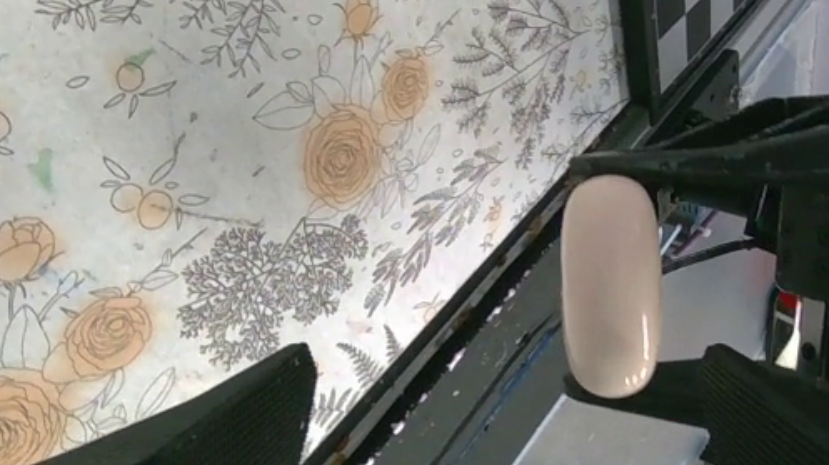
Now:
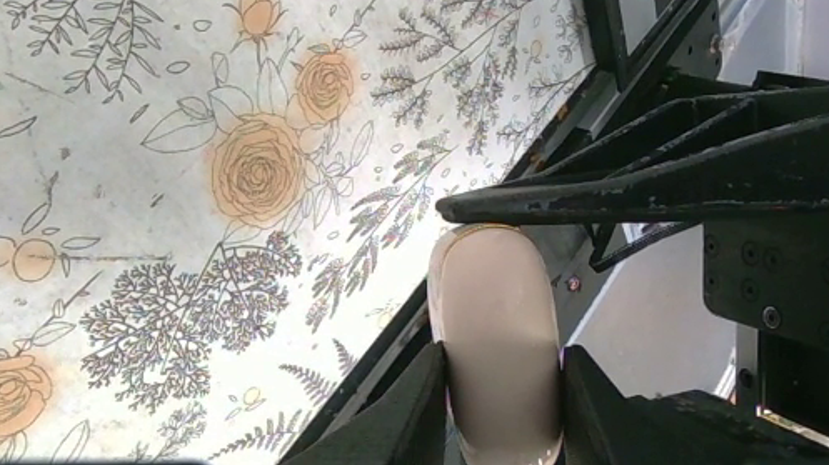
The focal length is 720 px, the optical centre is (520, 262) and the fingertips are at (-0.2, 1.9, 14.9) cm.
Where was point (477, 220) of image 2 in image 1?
[608, 172]
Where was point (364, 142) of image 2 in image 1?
[431, 143]
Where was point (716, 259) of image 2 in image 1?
[791, 240]
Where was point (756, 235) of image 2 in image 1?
out of view
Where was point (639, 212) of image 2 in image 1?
[757, 176]
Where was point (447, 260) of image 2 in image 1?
[572, 198]
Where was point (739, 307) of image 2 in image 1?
[811, 283]
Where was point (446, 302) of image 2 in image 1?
[570, 232]
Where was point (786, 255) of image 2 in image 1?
out of view
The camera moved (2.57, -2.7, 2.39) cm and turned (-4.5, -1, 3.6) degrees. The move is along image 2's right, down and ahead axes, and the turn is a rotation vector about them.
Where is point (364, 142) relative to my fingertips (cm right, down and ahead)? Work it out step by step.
Match in image 1: (431, 143)
Lens distortion: small
Without the rotation = (431, 143) rotated by (4.5, 1, -3.6) degrees = (433, 90)
Parallax in x = 433 − 364 = 69 px
Pixels from centre = 433 − 520 = -87 px
Depth = (focal length × move right − pixels from centre × move ahead) / parallax = (720 × 2.57 − (-87) × 2.39) / 69 = (1850.4 − (-207.93)) / 69 = 2058.33 / 69 = 29.8 cm
Right of the camera = (x − centre x) × depth / focal length = (364 − 520) × 29.8 / 720 = -6.5 cm
Down from the camera = (y − centre y) × depth / focal length = (142 − 262) × 29.8 / 720 = -5.0 cm
Offset = (right, down, depth) − fingertips = (-6.5, -5.0, 29.8) − (-0.2, 1.9, 14.9) = (-6.3, -6.9, 14.9) cm
Between the fingers? no
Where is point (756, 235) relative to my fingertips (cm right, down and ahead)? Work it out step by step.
Match in image 1: out of view, so can't triangulate
Depth ≈ 18.3 cm
Right of the camera = (x − centre x) × depth / focal length = (756 − 520) × 18.3 / 720 = 6.0 cm
Down from the camera = (y − centre y) × depth / focal length = (235 − 262) × 18.3 / 720 = -0.7 cm
Offset = (right, down, depth) − fingertips = (6.0, -0.7, 18.3) − (-0.2, 1.9, 14.9) = (6.2, -2.6, 3.4) cm
Between the fingers? no
